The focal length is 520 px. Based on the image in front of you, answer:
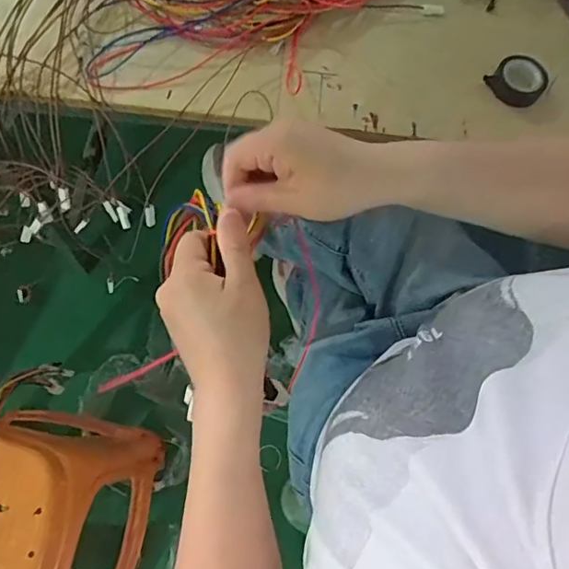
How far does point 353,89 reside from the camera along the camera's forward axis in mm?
571

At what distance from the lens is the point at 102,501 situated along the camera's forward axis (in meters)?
1.00

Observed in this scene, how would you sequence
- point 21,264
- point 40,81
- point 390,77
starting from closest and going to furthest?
point 40,81 < point 390,77 < point 21,264

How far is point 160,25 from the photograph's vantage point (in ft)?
1.88

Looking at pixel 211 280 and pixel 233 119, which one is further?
pixel 233 119

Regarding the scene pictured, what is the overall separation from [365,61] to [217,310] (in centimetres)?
40.5

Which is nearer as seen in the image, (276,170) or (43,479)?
(276,170)

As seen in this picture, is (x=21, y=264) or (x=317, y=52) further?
(x=21, y=264)

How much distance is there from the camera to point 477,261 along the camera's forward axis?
0.62 metres

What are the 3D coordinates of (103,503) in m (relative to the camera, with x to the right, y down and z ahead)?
(-0.350, 0.423, 1.003)

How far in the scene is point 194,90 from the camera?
557 millimetres

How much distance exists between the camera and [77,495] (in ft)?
2.28

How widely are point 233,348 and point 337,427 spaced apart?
0.268ft

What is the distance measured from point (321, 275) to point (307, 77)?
9.99 inches

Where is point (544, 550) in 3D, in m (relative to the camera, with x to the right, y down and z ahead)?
(0.092, 0.094, 0.184)

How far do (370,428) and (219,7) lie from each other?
1.651 ft

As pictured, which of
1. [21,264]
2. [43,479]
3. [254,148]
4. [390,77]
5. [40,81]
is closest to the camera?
[254,148]

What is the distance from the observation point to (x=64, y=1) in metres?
0.54

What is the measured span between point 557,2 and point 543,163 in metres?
0.42

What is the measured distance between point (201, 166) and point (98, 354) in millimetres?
461

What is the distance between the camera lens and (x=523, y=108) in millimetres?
582

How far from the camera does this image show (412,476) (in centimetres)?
24.3

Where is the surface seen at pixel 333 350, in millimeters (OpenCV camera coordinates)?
(59, 78, 618)
